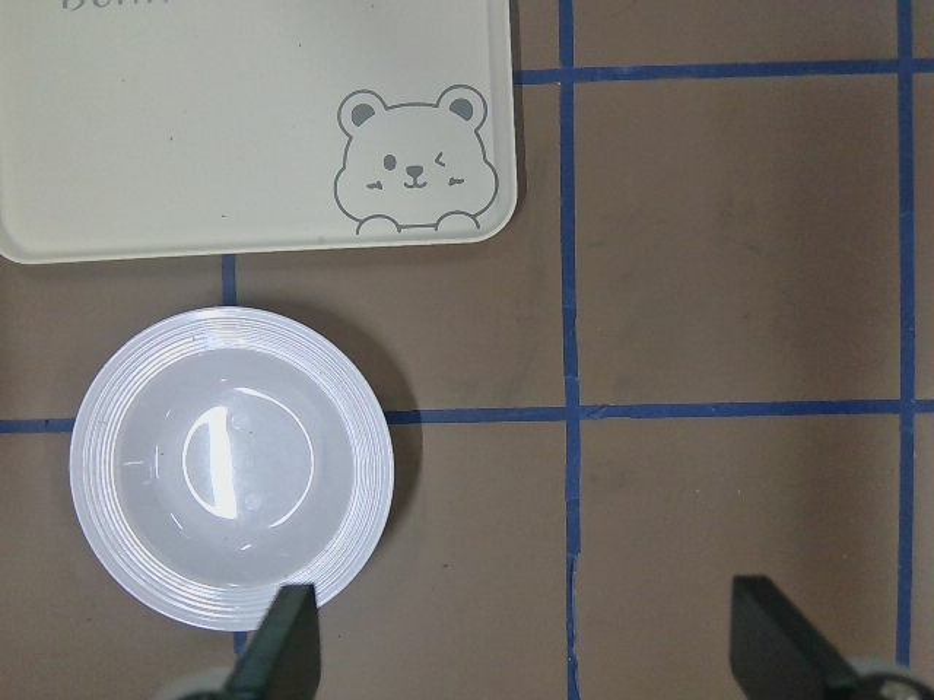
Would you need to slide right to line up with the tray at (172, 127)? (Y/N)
N
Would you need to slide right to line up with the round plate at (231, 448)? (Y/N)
N
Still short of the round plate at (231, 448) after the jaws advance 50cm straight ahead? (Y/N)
N
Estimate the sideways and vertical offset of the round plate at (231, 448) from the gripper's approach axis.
left: 183mm; down: 42mm
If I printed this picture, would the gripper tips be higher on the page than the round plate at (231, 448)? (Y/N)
N
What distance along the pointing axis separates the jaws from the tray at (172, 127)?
334mm
